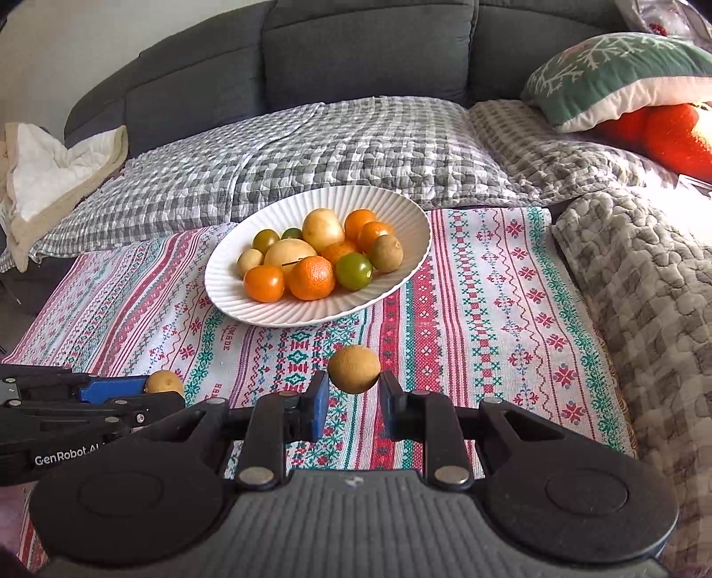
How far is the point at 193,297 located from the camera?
0.316 metres

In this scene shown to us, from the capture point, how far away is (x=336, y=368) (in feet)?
0.456

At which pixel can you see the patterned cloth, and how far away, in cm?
[511, 289], 25.5 cm

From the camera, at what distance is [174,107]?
808 millimetres

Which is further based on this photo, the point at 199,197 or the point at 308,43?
the point at 308,43

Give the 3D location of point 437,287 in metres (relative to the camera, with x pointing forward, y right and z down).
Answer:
(0.272, 0.071, -0.012)

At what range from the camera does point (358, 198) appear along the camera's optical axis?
1.144 ft

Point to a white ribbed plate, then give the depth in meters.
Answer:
[400,213], 0.312 meters

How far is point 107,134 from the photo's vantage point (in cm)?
84.2

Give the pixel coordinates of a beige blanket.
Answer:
[48,182]

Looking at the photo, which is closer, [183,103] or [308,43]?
[308,43]

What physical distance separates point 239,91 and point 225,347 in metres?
0.851

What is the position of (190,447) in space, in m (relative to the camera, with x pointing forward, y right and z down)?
(0.061, -0.036, 0.032)

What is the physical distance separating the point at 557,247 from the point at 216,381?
0.337 metres

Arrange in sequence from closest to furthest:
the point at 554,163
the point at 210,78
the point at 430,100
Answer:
the point at 554,163 < the point at 430,100 < the point at 210,78

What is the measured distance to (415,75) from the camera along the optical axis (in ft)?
2.112

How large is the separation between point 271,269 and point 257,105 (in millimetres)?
789

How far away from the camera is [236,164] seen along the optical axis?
0.431 m

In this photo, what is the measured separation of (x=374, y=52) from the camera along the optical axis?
632 millimetres

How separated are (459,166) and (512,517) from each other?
1.218 feet
